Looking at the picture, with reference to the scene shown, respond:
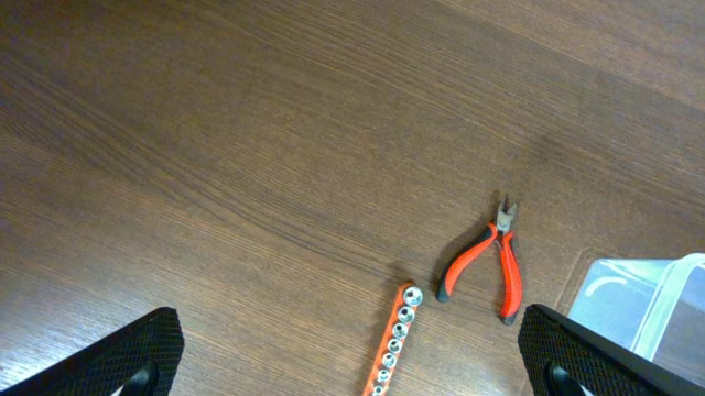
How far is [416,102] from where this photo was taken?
0.34 m

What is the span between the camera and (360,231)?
12.76 inches

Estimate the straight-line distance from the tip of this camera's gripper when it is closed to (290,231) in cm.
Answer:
23.4

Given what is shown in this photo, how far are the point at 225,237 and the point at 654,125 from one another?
42.1 cm

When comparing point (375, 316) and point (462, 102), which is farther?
point (462, 102)

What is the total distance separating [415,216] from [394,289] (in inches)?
2.71

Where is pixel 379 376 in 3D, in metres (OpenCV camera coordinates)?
(0.022, 0.151, 0.303)

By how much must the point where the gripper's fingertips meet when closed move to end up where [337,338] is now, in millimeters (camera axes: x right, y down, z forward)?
(-13, 89, 219)

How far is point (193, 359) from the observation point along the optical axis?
0.31m

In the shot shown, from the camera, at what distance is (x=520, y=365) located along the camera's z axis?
12.48 inches

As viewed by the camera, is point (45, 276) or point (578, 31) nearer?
point (45, 276)

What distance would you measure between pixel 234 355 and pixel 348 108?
24.5 cm

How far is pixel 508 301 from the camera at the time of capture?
315 millimetres

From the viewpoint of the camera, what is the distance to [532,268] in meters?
0.33

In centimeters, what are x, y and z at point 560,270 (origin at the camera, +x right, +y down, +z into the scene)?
(19.0, 6.5, 32.6)

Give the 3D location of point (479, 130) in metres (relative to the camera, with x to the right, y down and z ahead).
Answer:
(0.119, -0.065, 0.337)

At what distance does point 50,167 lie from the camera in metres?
0.32

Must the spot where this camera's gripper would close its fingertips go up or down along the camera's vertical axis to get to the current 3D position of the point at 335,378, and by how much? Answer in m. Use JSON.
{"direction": "down", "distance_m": 0.124}

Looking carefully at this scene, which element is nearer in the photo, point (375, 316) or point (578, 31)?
point (375, 316)

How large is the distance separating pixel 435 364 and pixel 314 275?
0.13 meters

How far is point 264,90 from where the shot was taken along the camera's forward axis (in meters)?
0.33

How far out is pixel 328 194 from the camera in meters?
0.33

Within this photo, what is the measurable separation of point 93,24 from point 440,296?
41.0 centimetres

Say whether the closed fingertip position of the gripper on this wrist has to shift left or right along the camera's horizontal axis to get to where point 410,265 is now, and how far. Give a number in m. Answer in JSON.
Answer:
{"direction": "right", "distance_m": 0.052}

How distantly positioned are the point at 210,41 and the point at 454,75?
9.22 inches
